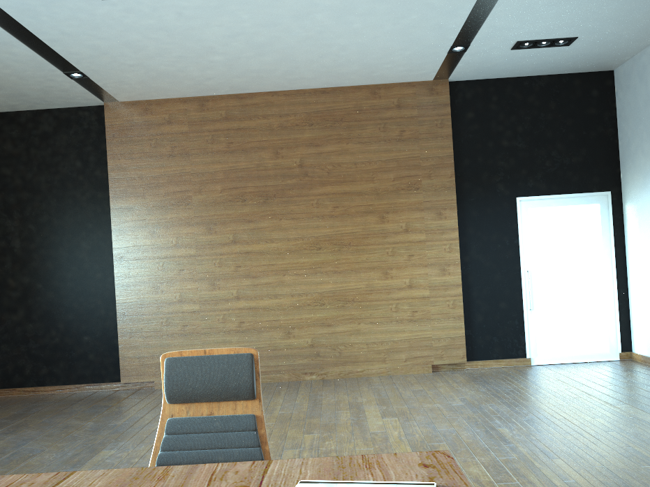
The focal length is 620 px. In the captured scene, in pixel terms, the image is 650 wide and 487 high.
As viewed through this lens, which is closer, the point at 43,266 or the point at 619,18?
the point at 619,18

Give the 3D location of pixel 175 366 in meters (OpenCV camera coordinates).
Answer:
(-0.59, 0.49, 2.43)

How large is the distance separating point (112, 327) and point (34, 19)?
400 cm

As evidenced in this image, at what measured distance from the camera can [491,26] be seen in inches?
246

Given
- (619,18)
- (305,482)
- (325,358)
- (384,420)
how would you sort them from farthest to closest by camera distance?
(325,358), (619,18), (384,420), (305,482)

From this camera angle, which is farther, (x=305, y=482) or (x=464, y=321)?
(x=464, y=321)

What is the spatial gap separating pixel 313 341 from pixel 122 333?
245cm

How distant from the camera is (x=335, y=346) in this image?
7.84 meters

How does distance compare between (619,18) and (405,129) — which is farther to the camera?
(405,129)

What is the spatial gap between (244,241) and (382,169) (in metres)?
1.99

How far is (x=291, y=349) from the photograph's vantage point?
785 centimetres

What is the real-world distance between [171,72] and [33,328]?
3.80 m

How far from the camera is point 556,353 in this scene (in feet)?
26.1

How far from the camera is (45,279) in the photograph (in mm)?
8000

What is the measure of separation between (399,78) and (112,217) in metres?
4.04

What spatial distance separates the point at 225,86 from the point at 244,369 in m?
5.83

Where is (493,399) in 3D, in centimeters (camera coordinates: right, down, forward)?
(168, 156, 614)

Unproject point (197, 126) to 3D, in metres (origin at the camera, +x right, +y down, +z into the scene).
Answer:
(-1.64, -1.50, 7.96)

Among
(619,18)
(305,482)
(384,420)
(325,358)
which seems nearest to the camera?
(305,482)

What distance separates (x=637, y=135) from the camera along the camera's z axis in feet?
24.8

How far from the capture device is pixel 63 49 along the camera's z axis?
6.09 meters

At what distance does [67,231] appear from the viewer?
8.03 metres

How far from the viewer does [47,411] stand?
22.5 feet
